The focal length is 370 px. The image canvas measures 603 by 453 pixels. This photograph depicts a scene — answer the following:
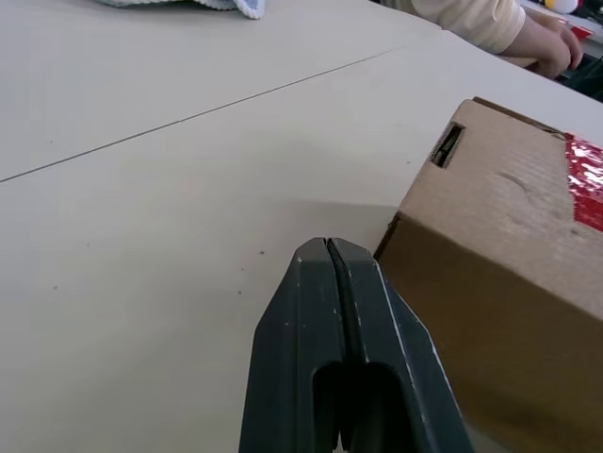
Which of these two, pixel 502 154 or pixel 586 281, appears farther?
pixel 502 154

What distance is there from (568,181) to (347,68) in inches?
8.22

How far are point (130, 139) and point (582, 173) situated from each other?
187 millimetres

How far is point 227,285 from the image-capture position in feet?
0.419

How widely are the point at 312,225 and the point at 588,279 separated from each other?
0.313 ft

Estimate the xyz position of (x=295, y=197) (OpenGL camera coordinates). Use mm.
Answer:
(-3, 14, -167)

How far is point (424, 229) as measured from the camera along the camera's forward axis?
89 mm

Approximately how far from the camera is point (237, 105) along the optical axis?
0.215 meters

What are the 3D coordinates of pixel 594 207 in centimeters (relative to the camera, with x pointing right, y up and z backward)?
(9.0, 0.6, -11.3)

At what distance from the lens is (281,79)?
0.253 metres

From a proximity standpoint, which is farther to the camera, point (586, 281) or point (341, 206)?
point (341, 206)

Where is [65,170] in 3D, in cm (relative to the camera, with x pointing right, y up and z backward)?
(-9.8, 2.4, -15.3)

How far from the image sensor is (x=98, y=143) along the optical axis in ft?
0.553

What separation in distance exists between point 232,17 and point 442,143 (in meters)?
0.263

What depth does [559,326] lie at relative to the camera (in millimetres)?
86

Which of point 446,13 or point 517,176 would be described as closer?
point 517,176

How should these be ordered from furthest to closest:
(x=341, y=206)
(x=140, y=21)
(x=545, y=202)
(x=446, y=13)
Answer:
(x=446, y=13), (x=140, y=21), (x=341, y=206), (x=545, y=202)

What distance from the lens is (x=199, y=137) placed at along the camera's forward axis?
186 mm

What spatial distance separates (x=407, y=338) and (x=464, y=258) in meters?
0.035

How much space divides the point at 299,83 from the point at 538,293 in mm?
212

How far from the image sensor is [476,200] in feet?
0.338

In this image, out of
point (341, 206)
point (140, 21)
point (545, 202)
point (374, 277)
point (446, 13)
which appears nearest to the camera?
point (374, 277)

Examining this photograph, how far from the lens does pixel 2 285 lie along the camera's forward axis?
0.113 metres
